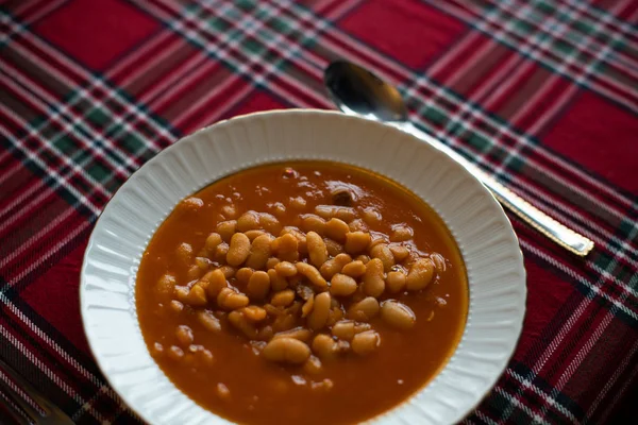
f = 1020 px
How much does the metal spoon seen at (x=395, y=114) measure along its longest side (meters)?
0.179
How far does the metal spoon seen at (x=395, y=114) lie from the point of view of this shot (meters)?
0.568
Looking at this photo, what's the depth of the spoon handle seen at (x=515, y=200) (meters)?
0.529
